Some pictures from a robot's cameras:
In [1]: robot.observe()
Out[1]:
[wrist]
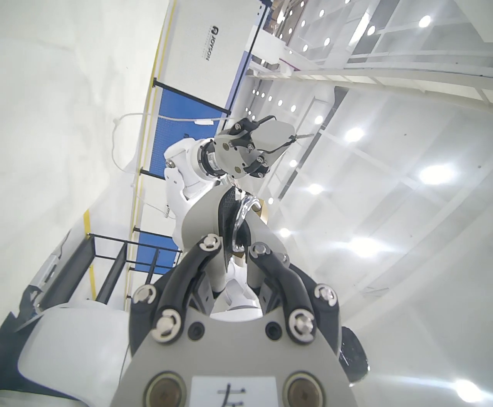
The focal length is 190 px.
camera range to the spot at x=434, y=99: 4.48 m
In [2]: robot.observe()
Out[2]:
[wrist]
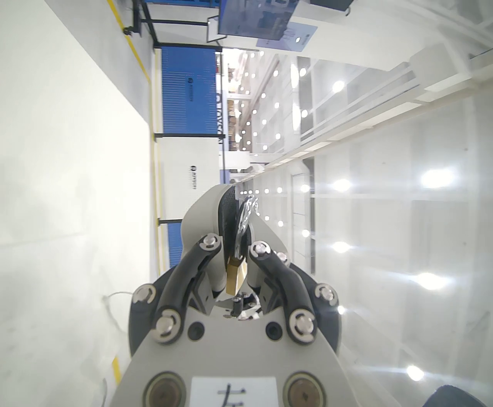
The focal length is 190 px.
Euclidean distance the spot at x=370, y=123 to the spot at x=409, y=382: 7.83 m
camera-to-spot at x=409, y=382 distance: 4.67 m
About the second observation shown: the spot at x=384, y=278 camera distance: 5.52 m
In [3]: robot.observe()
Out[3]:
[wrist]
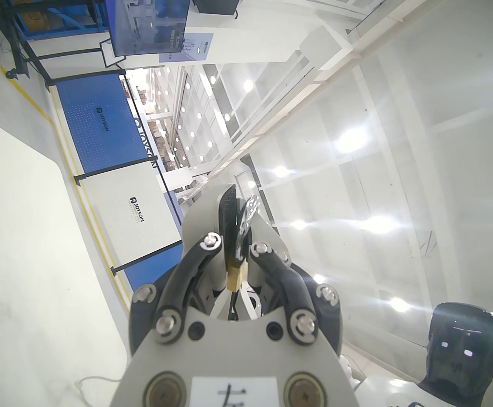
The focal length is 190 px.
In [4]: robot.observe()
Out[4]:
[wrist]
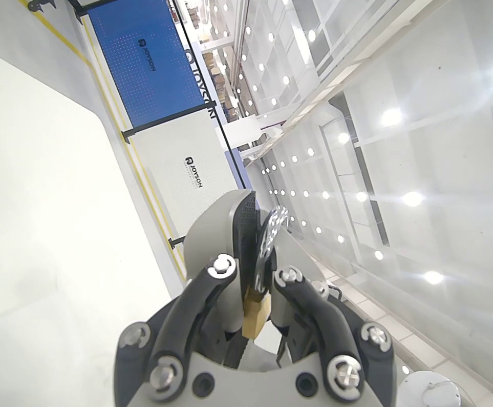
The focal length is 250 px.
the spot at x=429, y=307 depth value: 7.07 m
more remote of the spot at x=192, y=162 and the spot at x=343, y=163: the spot at x=343, y=163
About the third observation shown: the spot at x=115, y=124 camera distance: 2.70 m
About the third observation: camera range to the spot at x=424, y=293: 4.87 m
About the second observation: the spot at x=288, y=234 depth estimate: 9.35 m
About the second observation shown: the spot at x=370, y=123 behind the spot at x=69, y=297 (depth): 5.25 m
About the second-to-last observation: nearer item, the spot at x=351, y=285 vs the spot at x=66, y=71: the spot at x=66, y=71
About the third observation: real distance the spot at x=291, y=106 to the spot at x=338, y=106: 1.44 m
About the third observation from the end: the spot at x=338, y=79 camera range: 6.09 m
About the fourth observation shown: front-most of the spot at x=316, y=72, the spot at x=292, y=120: the spot at x=316, y=72
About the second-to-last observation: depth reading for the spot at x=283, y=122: 6.68 m
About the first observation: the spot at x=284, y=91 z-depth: 9.45 m
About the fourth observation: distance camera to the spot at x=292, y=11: 7.70 m
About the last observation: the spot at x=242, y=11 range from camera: 8.81 m
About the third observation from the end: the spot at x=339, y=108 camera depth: 6.19 m
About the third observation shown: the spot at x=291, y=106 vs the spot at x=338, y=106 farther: the spot at x=291, y=106
